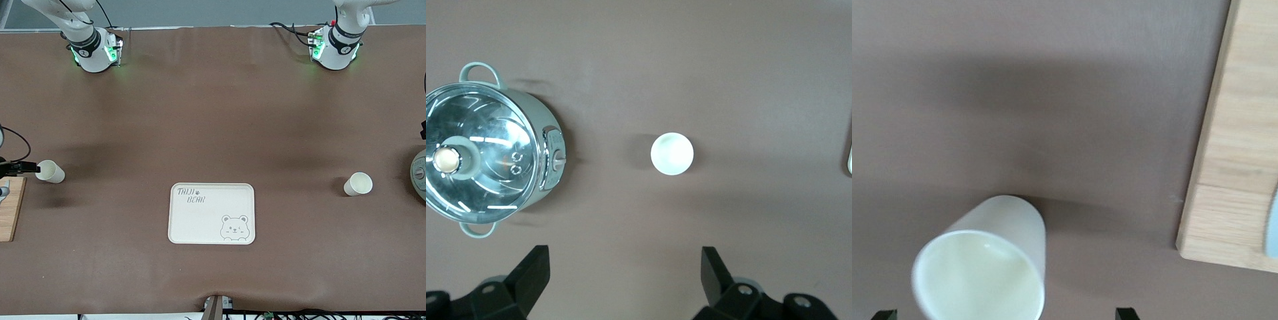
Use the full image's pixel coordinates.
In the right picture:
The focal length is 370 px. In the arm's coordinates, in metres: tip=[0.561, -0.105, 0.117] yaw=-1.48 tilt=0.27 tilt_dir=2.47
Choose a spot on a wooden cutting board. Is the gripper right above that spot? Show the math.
Wooden cutting board: at (1277, 93)
Where the gripper would land: (1033, 244)
Error right in the picture ≈ 0.137 m
Error up in the picture ≈ 0.089 m
Picture right, in the arm's axes = (cos(yaw), sin(yaw)) = (cos(-1.48), sin(-1.48)) = (0.091, -0.996)
Picture up, in the arm's axes = (-sin(yaw), cos(yaw)) = (0.996, 0.091)
Move = error right × picture right + error up × picture up = 0.137 × (0.091, -0.996) + 0.089 × (0.996, 0.091) = (0.101, -0.128) m
New position = tip + move = (0.561, -0.105) + (0.101, -0.128) = (0.662, -0.233) m
Length of the move = √(0.101² + (-0.128)²) = 0.163 m
Lined up (within 0.02 m)? 0.163 ≥ 0.02, so no
